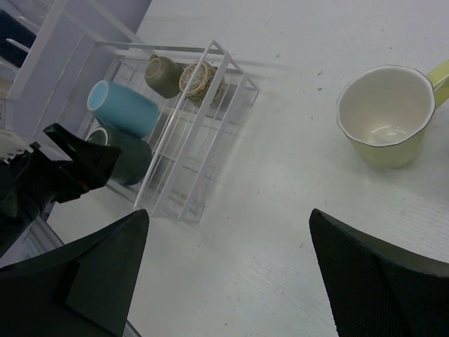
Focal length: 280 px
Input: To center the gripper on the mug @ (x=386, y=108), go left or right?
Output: Right.
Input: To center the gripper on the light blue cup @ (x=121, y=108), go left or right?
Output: Left.
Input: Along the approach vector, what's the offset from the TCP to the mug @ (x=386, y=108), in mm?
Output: About 168 mm.
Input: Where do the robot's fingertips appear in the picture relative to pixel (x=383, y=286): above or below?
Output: Above.
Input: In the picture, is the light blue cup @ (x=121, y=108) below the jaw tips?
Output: No.
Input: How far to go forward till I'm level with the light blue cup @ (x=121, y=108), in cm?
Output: About 30.2 cm.
